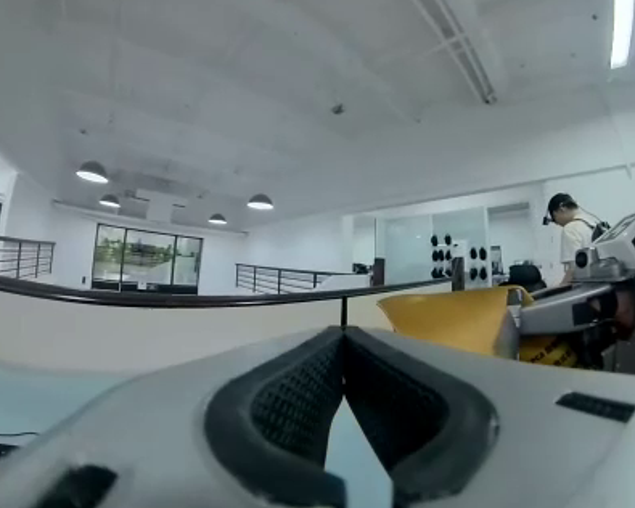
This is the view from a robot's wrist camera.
> Please compute the straight-line distance between point (163, 102) and point (169, 108).
[a] 0.09m
[b] 0.36m
[c] 0.05m
[d] 0.18m
d
> I need to know if point (421, 266) is closer than 10m to the camera.
[a] No
[b] Yes
b
> Figure out the depth difference between point (225, 258) and the closer point (169, 108)
[a] 5.82m
[b] 2.35m
[c] 3.70m
[d] 1.49m
c
> Point (518, 52) farther than point (470, 16) by?
[a] 0.53m
[b] 0.34m
b
> How far into the scene is point (163, 102), counting from the camera?
[a] 2.03m
[b] 3.15m
b
> Could you estimate how far point (221, 103) is from the camera?
[a] 3.32m
[b] 6.16m
a
